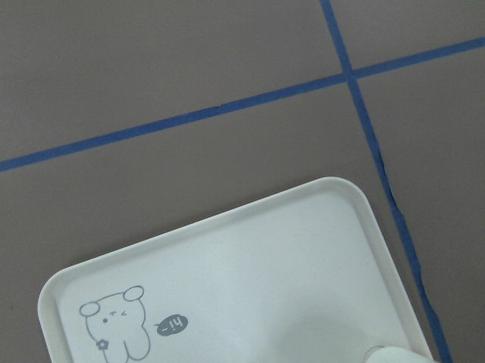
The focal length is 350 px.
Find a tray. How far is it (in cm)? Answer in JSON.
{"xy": [286, 277], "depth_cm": 32.1}
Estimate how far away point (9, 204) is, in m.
0.331
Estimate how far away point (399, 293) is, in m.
0.315
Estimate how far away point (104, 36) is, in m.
0.353
